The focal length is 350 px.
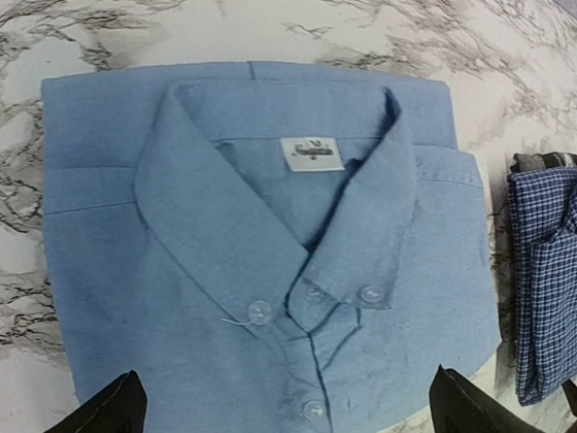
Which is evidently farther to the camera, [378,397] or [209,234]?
[378,397]

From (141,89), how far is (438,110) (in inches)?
7.59

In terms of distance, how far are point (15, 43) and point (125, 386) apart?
0.201 m

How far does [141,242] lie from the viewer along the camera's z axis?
14.8 cm

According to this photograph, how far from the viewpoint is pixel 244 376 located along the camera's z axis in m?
0.156

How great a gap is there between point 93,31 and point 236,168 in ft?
0.417

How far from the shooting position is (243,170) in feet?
0.527

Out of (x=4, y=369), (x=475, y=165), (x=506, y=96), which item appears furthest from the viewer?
(x=506, y=96)

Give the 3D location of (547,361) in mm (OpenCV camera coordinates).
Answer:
(231, 129, 232)

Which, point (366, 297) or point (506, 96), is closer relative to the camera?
point (366, 297)

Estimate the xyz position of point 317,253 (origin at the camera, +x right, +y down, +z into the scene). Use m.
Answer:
(0.014, 0.018, 0.168)

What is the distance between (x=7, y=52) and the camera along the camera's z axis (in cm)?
14.4

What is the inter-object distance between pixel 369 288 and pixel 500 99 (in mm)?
261

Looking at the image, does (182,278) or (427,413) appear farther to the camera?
(427,413)

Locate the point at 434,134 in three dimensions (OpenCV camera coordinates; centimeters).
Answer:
(10.1, -5.7, 22.2)

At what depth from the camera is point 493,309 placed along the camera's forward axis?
0.220 meters

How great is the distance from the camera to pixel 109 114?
14.8cm

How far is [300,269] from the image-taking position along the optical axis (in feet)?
0.558

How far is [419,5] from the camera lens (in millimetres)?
258

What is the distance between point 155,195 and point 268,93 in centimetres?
7.6

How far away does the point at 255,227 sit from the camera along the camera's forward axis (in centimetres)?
15.5

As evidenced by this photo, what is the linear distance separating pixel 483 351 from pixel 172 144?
9.50 inches

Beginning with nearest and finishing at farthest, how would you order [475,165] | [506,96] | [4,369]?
[4,369] → [475,165] → [506,96]
